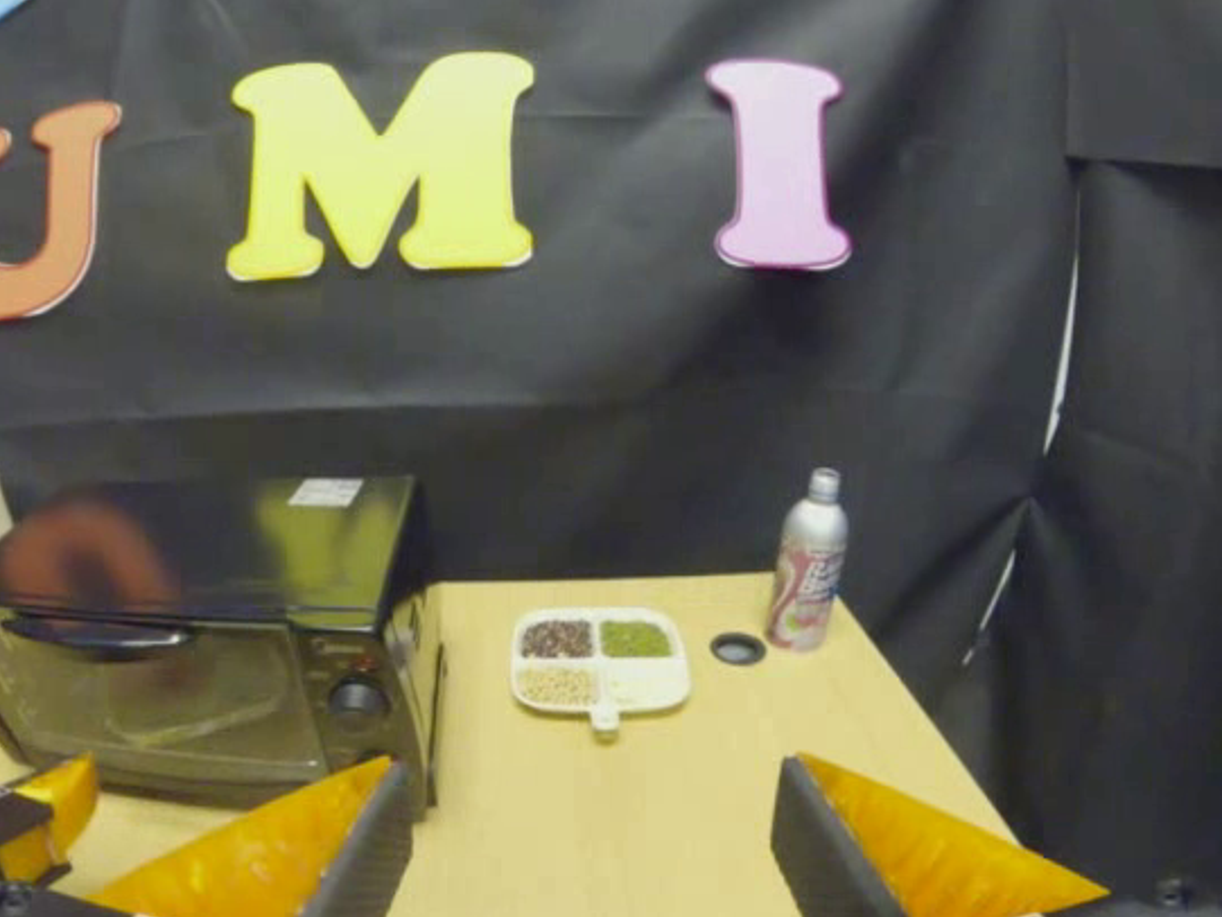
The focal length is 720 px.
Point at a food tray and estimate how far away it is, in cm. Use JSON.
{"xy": [599, 685], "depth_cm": 60.1}
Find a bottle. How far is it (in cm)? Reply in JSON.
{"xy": [809, 554], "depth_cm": 63.1}
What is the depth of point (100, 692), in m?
0.389
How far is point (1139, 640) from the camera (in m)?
0.680
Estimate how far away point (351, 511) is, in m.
0.515
